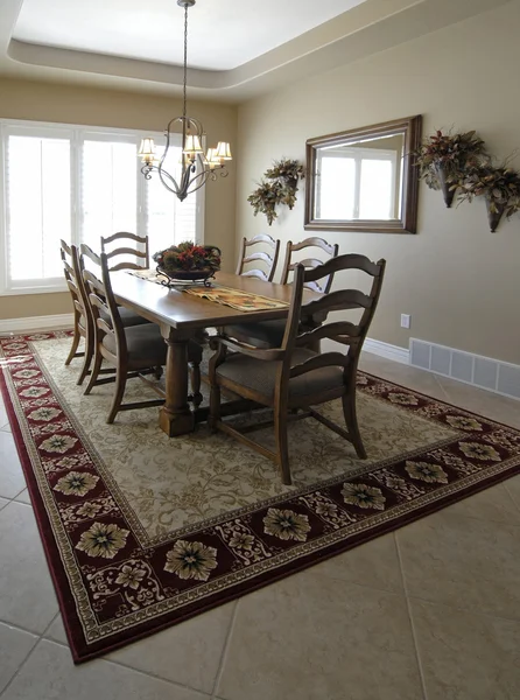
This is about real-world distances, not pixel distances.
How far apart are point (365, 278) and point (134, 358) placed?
2.60m

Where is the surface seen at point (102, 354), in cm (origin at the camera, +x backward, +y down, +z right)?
(-338, 3, -98)

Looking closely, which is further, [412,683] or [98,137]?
[98,137]

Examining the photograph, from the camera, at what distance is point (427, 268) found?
4.32 m

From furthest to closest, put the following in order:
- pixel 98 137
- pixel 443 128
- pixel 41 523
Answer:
pixel 98 137 > pixel 443 128 > pixel 41 523

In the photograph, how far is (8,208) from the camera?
17.6 ft

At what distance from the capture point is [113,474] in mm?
2545

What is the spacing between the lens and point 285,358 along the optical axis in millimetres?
2387

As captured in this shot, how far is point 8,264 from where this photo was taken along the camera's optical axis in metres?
5.49

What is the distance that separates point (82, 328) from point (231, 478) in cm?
206

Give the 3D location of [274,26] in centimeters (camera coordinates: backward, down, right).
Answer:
(-434, -258, 12)

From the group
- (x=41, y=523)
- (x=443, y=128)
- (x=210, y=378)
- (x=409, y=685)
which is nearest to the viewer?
(x=409, y=685)

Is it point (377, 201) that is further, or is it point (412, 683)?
point (377, 201)

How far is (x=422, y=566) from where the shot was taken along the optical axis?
1.92 meters

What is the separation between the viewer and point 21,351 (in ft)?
15.5

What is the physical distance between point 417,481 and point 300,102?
14.0 feet

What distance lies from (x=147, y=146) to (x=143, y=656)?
3326 millimetres

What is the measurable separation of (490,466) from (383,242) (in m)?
2.50

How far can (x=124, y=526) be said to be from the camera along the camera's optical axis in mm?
2111

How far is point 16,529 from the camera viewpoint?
6.81 feet

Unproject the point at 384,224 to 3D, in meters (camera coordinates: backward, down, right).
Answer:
(-4.62, -1.06, 1.05)

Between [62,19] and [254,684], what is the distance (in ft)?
15.3

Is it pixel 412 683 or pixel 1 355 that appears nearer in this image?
pixel 412 683
